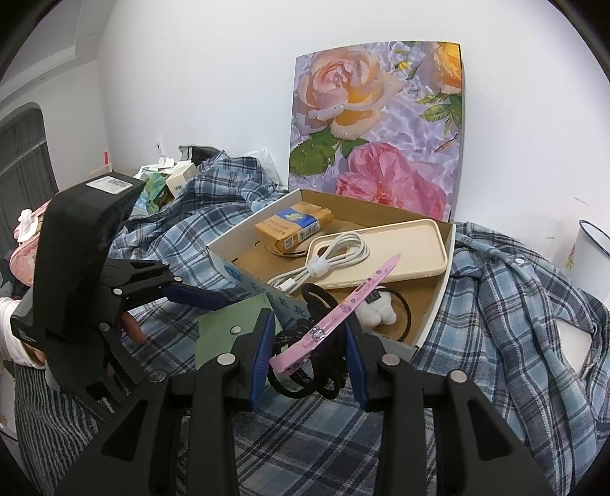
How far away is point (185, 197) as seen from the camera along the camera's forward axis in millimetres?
408

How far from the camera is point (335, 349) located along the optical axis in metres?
0.12

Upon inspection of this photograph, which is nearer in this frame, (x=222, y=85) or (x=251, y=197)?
(x=251, y=197)

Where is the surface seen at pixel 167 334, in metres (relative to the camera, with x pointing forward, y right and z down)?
(0.203, -0.142, 0.083)

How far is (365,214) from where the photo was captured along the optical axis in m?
0.32

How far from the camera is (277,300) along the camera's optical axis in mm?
208

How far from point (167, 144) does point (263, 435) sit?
106.0cm

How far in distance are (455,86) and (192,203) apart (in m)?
0.49

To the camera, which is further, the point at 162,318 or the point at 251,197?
the point at 251,197

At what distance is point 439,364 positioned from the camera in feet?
0.51

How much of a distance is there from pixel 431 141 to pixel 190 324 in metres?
0.37

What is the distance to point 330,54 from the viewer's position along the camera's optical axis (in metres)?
0.29

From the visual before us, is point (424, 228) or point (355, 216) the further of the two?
point (355, 216)

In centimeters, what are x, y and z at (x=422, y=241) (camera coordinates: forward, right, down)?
(21.8, 12.1, -1.4)

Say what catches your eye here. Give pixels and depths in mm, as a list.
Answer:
- pink strap [335,312]: 109 mm

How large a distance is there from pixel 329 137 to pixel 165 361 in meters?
0.38

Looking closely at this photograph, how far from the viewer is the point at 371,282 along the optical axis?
0.415 feet

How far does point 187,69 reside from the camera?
51.5 cm
